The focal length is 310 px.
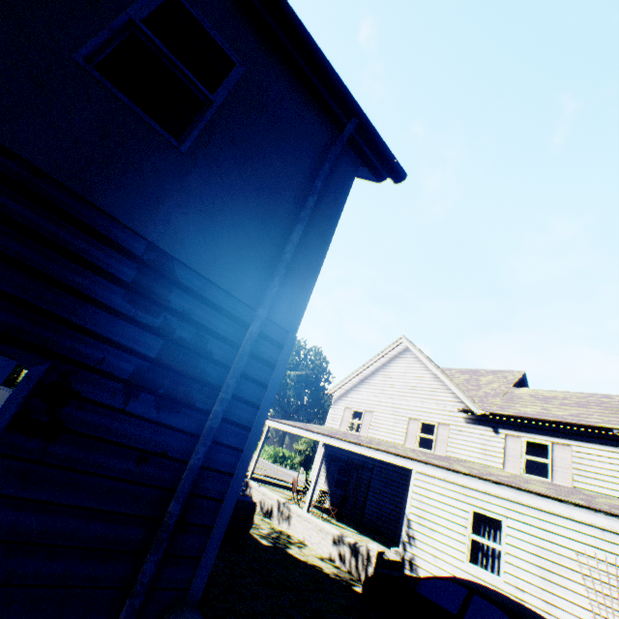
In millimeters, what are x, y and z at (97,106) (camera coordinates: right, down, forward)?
(-1817, -1734, 2648)

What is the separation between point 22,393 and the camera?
7.04 feet

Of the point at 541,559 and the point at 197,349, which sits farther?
the point at 541,559

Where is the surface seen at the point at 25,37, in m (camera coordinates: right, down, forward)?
(-2.18, -2.09, 2.38)

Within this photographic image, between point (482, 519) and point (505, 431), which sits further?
point (505, 431)

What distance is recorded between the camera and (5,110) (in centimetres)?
225

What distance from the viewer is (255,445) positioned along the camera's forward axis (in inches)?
129

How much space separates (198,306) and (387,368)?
64.2ft

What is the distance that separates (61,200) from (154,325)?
119cm

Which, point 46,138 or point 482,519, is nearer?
point 46,138

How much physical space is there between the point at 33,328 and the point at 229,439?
1892 millimetres

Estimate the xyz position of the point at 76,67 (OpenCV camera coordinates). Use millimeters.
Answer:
(-1939, -2020, 2580)

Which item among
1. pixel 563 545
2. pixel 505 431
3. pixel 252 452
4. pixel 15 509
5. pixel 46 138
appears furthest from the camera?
pixel 505 431

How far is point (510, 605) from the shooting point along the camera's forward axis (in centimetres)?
561

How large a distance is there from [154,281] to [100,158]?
43.8 inches

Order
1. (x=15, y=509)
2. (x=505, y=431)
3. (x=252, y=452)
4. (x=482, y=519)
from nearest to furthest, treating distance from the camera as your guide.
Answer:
1. (x=15, y=509)
2. (x=252, y=452)
3. (x=482, y=519)
4. (x=505, y=431)

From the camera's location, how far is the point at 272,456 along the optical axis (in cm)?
6488

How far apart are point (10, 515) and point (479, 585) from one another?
8.04 meters

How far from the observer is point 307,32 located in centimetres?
389

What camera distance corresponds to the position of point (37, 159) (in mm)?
2344

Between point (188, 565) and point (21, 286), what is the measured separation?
267 centimetres

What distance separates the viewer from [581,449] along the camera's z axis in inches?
490

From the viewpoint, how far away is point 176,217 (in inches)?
118
